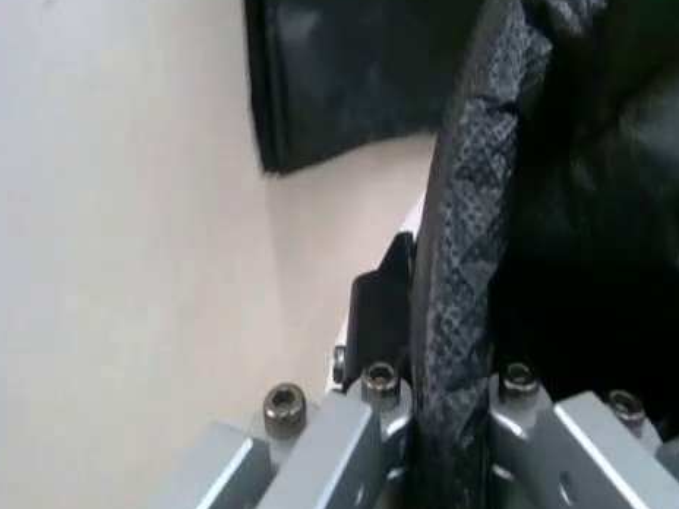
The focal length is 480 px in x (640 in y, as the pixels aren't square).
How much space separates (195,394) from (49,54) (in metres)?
0.27

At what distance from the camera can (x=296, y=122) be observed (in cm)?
36.7

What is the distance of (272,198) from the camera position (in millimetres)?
460

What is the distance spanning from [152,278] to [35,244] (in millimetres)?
97

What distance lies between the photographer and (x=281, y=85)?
0.35 m

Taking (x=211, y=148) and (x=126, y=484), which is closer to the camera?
(x=211, y=148)

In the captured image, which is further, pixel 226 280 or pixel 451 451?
pixel 226 280

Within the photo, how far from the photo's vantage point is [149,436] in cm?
51.5

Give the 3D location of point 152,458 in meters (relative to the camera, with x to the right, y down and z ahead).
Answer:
(-0.199, 0.165, 0.524)

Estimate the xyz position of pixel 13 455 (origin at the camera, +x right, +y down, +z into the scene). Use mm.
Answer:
(-323, 151, 495)

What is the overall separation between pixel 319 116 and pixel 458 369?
30.9cm

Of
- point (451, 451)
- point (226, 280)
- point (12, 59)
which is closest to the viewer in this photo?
point (451, 451)

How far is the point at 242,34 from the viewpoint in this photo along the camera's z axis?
0.41 metres

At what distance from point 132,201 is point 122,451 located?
0.691ft

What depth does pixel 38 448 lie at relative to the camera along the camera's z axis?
1.629ft

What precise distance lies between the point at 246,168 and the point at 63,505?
0.34 meters

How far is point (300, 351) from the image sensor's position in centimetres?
51.5

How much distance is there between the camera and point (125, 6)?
0.39 meters

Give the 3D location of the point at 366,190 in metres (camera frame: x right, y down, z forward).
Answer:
(0.029, -0.047, 0.470)

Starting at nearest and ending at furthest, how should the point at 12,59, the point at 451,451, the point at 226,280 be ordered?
the point at 451,451 → the point at 12,59 → the point at 226,280

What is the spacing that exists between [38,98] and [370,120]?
0.27 meters

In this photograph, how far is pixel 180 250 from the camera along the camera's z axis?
0.46 meters
